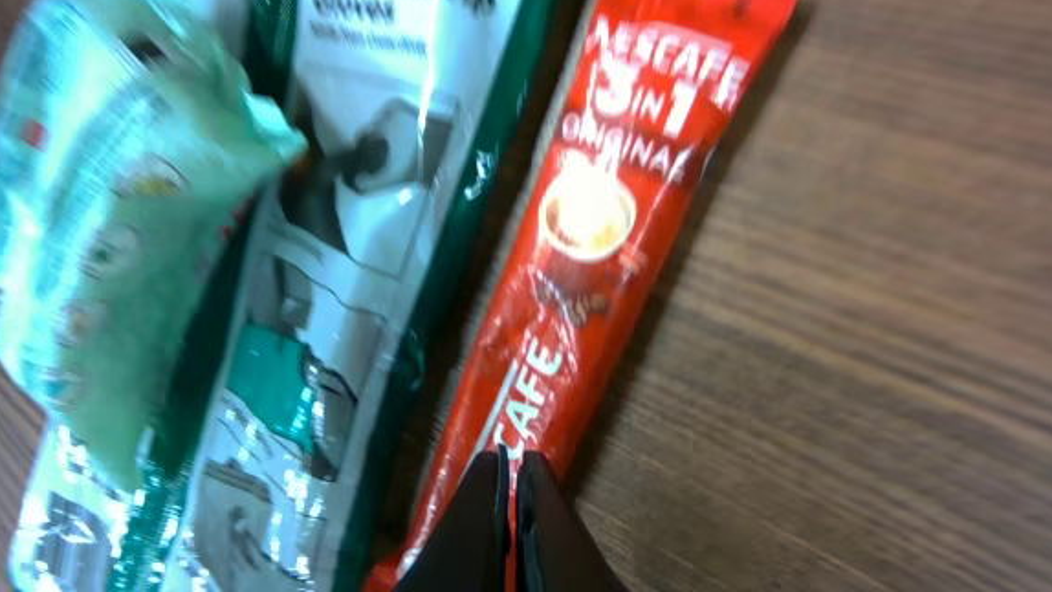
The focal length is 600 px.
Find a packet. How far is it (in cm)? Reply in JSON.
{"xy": [132, 145], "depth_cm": 11.2}
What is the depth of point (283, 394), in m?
0.139
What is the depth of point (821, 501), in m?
0.103
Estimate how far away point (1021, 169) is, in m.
0.091
